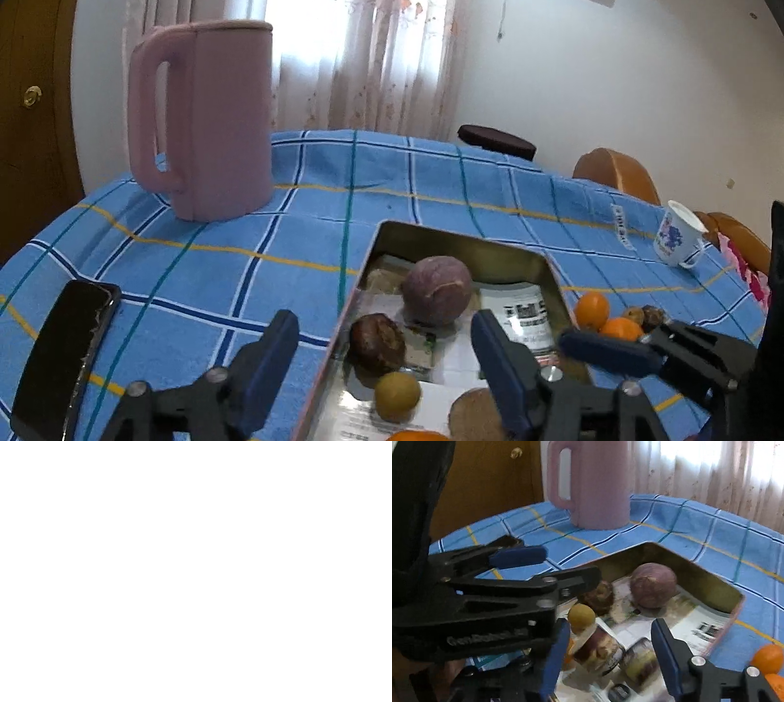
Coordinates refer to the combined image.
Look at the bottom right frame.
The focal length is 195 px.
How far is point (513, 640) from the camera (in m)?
0.07
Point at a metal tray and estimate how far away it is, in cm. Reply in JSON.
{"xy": [708, 581], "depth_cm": 20.4}
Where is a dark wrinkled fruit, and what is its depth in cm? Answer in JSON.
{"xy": [599, 597], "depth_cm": 20.2}
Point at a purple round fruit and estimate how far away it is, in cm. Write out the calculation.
Position in the image: (653, 585)
Edge pixels: (630, 589), (677, 584)
Span in pixels = sqrt((677 - 630)**2 + (589 - 584)**2) = 47 px
Actual span ~ 5.0 cm
Depth = focal length * actual span / span in pixels = 195 * 5.0 / 47 = 20.7 cm
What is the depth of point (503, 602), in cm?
7.1
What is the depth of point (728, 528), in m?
0.33
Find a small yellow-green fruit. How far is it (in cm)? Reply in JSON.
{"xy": [581, 615], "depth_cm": 18.3}
